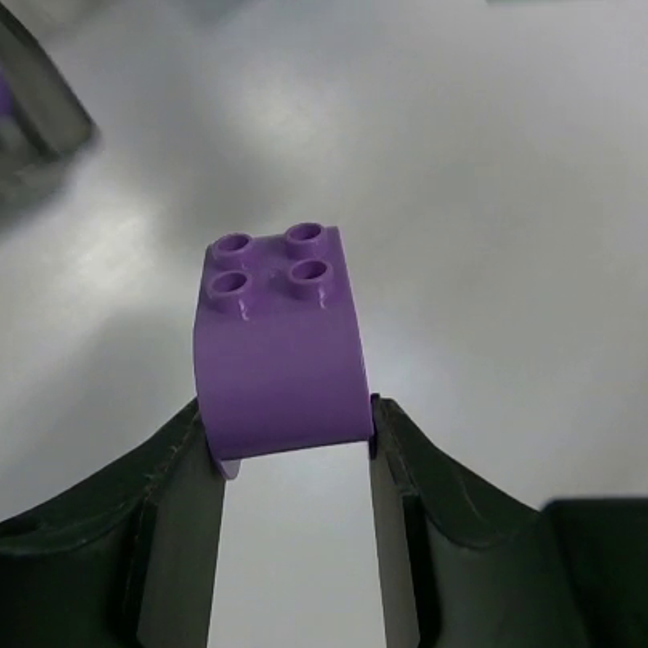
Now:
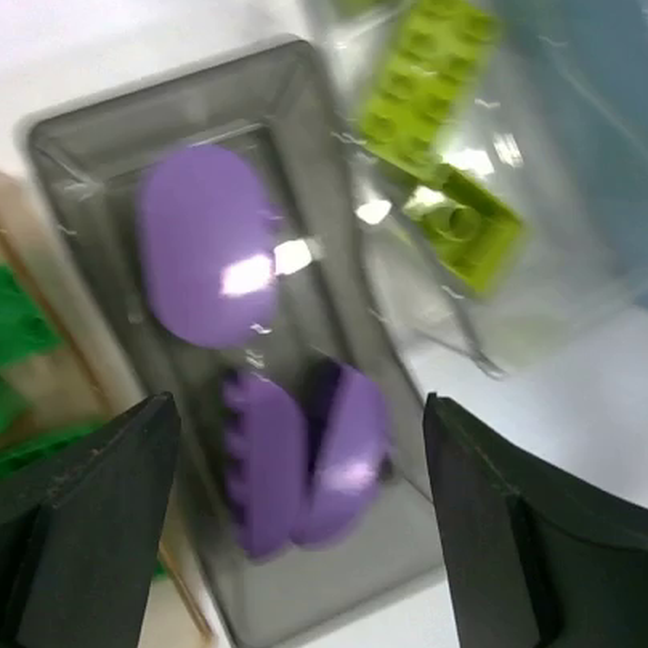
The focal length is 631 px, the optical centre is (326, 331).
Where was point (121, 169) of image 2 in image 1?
out of view
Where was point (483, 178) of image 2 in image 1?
out of view
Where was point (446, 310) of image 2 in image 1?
[71, 5]
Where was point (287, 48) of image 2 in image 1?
out of view
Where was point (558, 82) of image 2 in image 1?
out of view
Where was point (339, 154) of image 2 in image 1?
out of view
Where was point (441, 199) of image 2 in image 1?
out of view
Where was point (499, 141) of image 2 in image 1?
out of view
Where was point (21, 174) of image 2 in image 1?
out of view
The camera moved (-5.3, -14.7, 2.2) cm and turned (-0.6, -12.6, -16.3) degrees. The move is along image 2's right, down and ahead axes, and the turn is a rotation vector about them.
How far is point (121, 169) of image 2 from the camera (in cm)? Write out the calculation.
Same point in image 1: out of view, so can't triangulate
Depth ≈ 19.0 cm
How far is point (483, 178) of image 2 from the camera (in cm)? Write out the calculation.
Same point in image 1: out of view, so can't triangulate
Depth ≈ 24.6 cm
